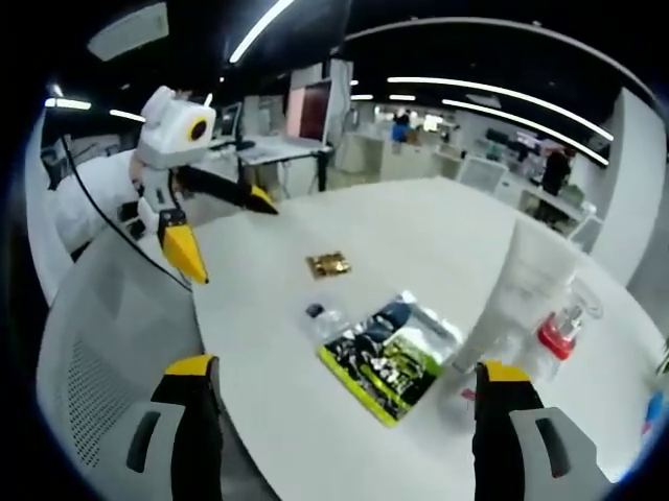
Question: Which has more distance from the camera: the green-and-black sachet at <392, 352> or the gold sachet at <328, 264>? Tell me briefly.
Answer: The gold sachet.

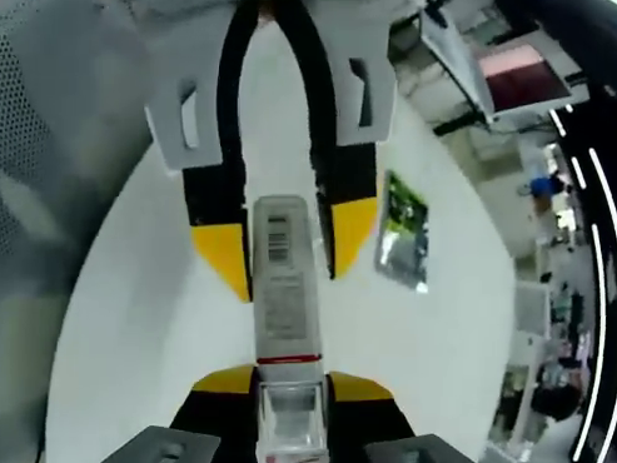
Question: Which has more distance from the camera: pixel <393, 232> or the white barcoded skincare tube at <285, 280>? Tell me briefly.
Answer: Pixel <393, 232>.

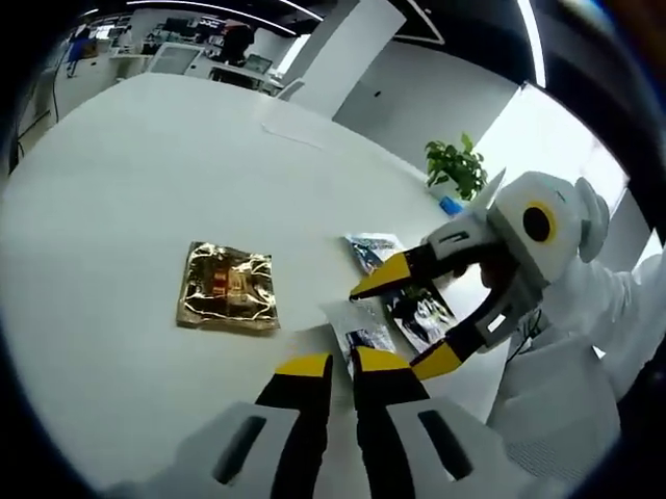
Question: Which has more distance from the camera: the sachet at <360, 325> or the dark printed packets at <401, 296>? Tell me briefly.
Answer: The dark printed packets.

